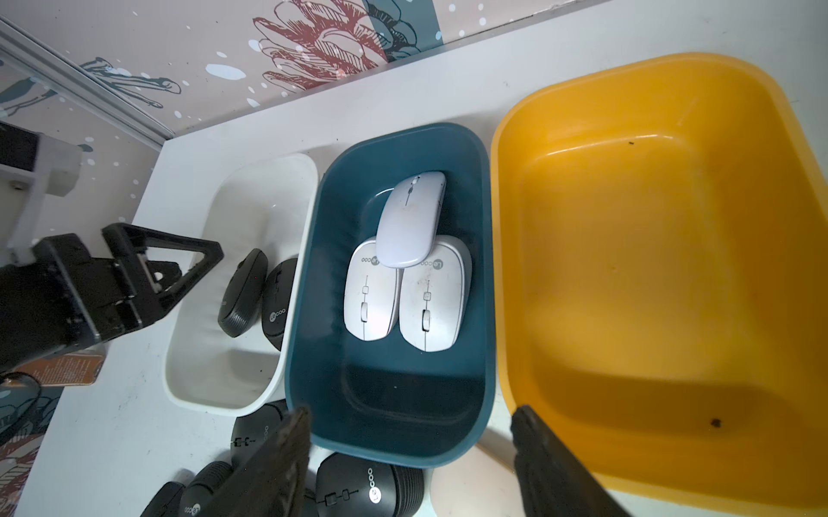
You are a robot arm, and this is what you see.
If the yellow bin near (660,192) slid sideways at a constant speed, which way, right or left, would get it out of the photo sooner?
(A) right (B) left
(A)
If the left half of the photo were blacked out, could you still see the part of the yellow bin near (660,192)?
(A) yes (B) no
(A)
